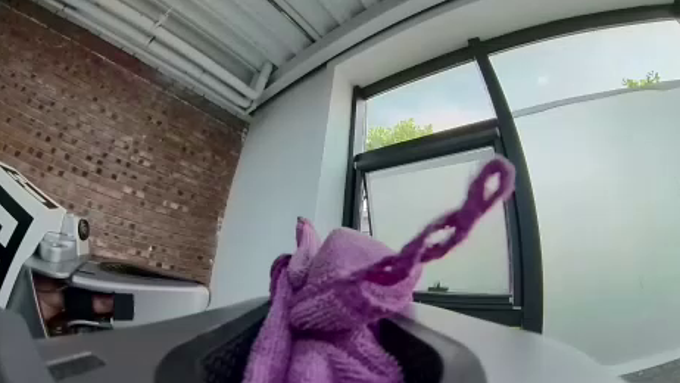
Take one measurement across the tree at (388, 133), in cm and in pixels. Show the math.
Physical size ≈ 40.6 cm
Opposite edges: (366, 139), (422, 125)
Apparent size = sqrt((422 - 366)^2 + (139 - 125)^2) = 58 px
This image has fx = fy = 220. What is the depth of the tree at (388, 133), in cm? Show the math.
Distance from the camera = focal length * physical size / apparent size = 220 * 40.6 / 58 = 154.0 cm
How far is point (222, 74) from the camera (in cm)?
162.7
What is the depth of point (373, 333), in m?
0.079
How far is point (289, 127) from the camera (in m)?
1.666
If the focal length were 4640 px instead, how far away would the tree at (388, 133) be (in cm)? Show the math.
Distance from the camera = focal length * physical size / apparent size = 4640 * 40.6 / 58 = 3248.0 cm
